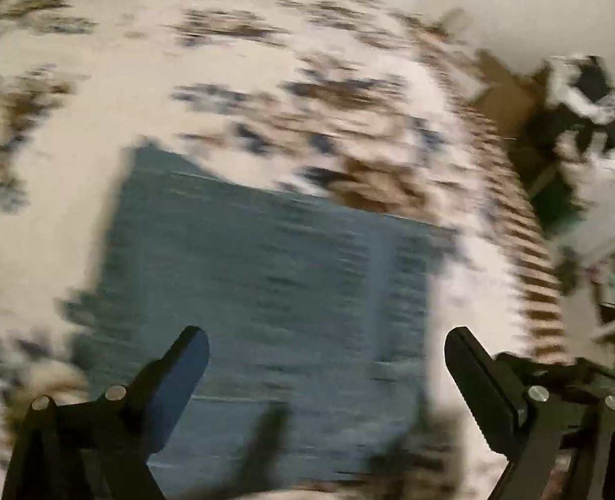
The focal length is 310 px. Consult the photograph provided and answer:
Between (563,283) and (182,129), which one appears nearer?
(182,129)

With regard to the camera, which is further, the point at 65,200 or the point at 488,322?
the point at 488,322

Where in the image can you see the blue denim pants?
(268, 286)

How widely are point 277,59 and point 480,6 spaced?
1744 millimetres

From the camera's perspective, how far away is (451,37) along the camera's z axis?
4.494ft

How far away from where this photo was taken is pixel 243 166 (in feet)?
0.989

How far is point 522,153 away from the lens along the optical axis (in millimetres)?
1508

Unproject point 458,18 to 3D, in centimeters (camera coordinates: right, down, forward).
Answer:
(89.3, -139.1, 126.8)

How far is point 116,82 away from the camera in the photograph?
290 millimetres

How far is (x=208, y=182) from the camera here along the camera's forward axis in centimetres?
27.7

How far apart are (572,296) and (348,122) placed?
218.6 cm

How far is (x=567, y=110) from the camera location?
3.580 ft

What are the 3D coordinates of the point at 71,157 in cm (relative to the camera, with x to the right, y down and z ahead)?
(-23.3, -8.8, 22.4)

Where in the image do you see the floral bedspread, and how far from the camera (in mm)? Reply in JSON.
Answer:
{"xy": [89, 92], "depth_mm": 266}

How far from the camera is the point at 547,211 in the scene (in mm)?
1515

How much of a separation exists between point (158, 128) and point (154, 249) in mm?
143

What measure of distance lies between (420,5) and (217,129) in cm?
175.7

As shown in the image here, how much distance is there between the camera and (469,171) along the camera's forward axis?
48.0 centimetres

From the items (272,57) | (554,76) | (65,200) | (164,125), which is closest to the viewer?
(65,200)
